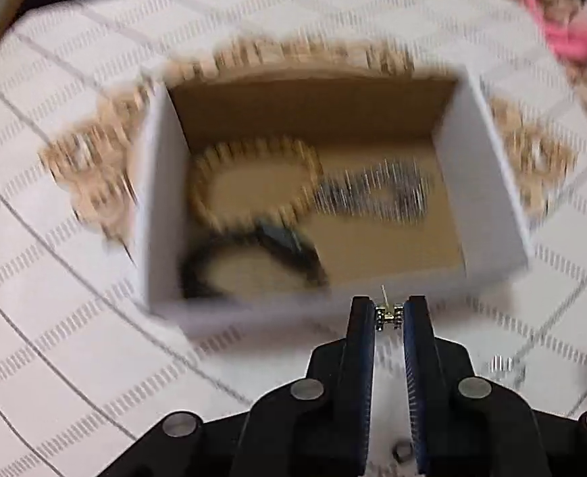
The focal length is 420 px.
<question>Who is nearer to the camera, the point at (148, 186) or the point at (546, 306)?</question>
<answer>point at (148, 186)</answer>
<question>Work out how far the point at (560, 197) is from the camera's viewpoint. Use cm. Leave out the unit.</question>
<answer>25.7</answer>
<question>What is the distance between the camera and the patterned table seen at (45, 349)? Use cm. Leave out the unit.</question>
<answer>22.1</answer>
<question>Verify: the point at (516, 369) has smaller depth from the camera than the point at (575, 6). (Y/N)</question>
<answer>Y</answer>
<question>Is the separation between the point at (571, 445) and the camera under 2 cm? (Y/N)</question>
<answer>N</answer>
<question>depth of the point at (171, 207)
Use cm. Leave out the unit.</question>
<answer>21.4</answer>
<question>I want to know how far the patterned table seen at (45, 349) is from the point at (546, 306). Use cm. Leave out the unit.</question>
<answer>32.2</answer>
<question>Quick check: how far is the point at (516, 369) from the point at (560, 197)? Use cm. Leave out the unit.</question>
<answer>13.5</answer>
